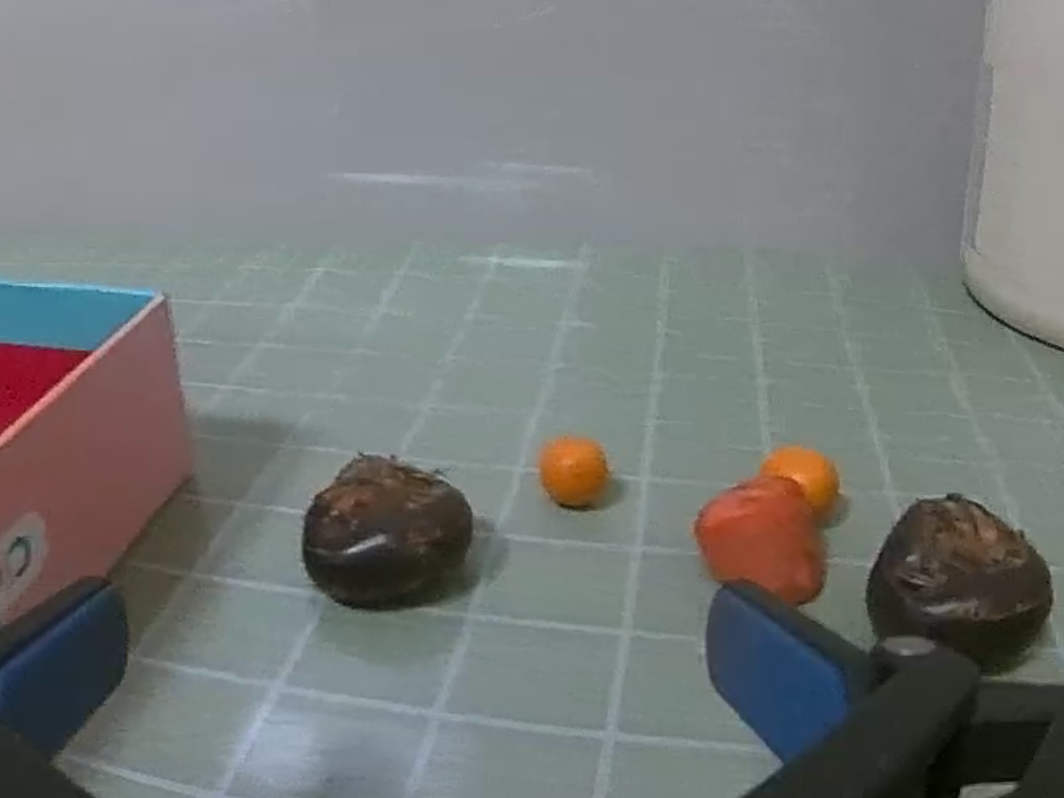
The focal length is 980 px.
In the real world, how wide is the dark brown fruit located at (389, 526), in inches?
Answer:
1.5 inches
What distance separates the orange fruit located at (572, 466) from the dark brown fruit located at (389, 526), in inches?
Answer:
2.3 inches
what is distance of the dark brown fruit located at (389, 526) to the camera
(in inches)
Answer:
8.8 inches
